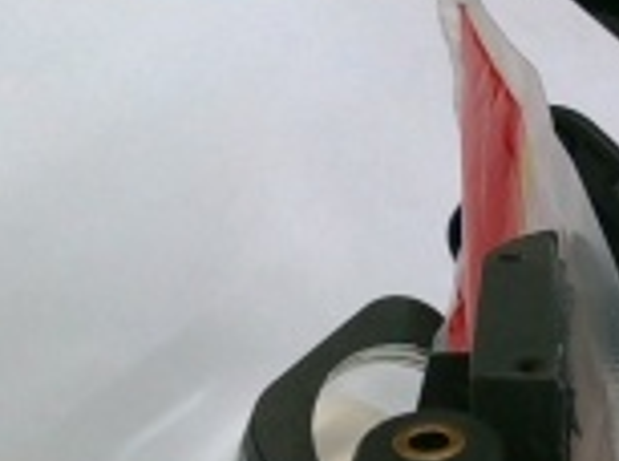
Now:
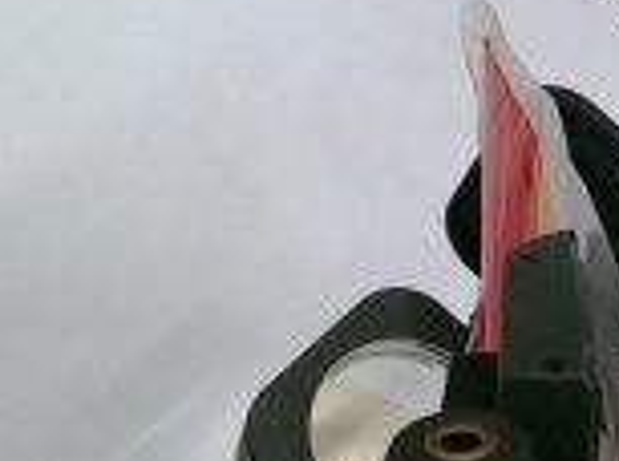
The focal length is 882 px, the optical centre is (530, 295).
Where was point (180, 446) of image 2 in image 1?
[179, 447]
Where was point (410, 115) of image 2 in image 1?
[411, 140]
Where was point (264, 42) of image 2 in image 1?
[274, 65]
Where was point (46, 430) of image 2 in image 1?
[50, 426]
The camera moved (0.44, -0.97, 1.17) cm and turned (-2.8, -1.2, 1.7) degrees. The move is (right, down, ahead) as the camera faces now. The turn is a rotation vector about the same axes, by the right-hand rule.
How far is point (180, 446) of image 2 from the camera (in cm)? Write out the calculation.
Match in image 1: (179, 447)
Lens distortion: small
Without the rotation = (179, 447) rotated by (2.8, 1.2, -1.7) degrees = (207, 412)
Disparity in y = 412 - 446 = -34 px
Pixels from centre = 412 - 295 = 117 px
Depth = (focal length × move down - pixels from centre × move ahead) / disparity = (882 × (-0.97) - 117 × 1.17) / (-34) = (-855.54 - 136.89) / (-34) = -992.43 / (-34) = 29.2 cm
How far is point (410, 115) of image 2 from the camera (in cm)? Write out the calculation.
Match in image 1: (411, 140)
Lens distortion: small
Without the rotation = (411, 140) rotated by (2.8, 1.2, -1.7) degrees = (423, 99)
Disparity in y = 99 - 115 = -16 px
Pixels from centre = 99 - 295 = -196 px
Depth = (focal length × move down - pixels from centre × move ahead) / disparity = (882 × (-0.97) - (-196) × 1.17) / (-16) = (-855.54 - (-229.32)) / (-16) = -626.22 / (-16) = 39.1 cm
